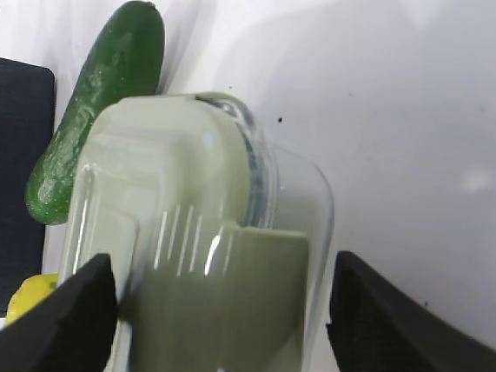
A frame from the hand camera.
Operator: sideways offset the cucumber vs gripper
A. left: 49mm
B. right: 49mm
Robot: A
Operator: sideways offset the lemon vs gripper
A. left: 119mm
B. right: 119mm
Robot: A
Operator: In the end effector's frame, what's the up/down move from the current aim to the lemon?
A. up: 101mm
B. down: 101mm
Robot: B
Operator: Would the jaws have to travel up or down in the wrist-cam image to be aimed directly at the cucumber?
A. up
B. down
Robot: A
